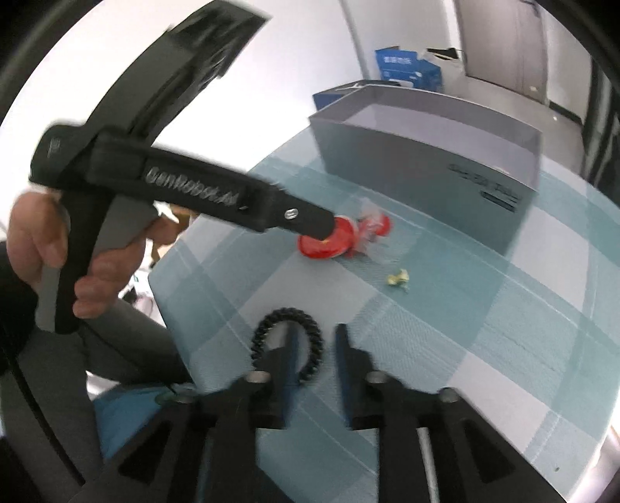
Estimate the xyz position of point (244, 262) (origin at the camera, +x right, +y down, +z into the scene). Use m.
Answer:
(-0.059, -0.004, 0.192)

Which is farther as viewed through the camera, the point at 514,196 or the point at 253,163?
the point at 253,163

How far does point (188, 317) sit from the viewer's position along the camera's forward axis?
0.179m

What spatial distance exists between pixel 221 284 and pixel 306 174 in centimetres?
13.6

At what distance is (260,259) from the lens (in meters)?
0.188

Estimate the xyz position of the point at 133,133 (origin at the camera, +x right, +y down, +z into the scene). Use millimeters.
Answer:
(-78, -58, 67)

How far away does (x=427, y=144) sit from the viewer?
11.9 centimetres

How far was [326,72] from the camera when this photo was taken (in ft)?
2.768

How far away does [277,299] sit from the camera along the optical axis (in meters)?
0.164

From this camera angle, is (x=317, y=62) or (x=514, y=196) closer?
(x=514, y=196)

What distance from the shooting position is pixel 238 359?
148 mm

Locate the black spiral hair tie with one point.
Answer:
(314, 342)

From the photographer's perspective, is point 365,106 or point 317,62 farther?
point 317,62

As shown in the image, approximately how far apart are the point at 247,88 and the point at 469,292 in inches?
39.62

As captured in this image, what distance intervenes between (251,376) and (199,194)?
73 millimetres

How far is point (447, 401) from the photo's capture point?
0.205 ft

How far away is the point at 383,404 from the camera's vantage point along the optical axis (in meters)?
0.065

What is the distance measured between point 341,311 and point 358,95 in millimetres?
220
